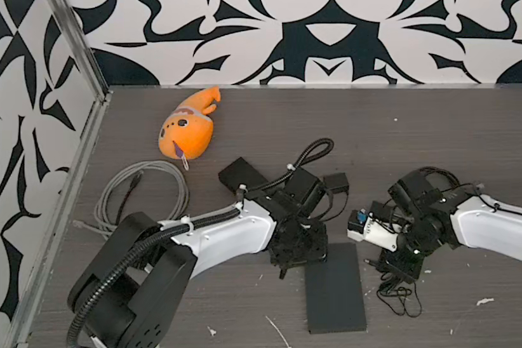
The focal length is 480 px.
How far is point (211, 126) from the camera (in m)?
1.072
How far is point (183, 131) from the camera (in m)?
1.036
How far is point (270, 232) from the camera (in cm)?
66.2
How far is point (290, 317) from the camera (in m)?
0.870
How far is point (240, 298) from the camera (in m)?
0.892
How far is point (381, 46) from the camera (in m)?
1.204
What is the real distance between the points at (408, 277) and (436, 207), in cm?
18.1
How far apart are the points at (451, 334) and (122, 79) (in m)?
0.992
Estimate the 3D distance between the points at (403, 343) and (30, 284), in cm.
73.4
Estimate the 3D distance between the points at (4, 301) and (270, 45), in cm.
77.1
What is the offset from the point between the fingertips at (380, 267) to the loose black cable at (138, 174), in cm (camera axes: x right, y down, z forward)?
-51.0, -16.6, 13.5
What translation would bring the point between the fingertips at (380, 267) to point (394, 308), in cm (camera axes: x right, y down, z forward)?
1.8, 6.1, -4.9
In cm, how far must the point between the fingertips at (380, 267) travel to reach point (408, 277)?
10.9
